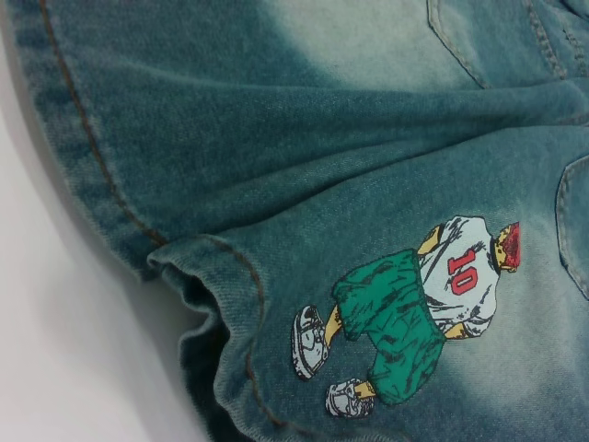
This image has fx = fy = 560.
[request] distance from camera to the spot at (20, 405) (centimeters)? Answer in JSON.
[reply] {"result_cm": 15.6}
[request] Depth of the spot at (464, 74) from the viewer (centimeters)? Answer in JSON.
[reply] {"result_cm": 34.2}
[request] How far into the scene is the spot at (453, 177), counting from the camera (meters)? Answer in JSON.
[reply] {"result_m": 0.265}
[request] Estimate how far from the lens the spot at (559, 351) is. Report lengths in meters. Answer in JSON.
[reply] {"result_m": 0.292}
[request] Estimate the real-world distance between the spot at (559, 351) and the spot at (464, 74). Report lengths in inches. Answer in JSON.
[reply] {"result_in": 6.6}
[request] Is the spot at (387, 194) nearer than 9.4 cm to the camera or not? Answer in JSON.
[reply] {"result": false}
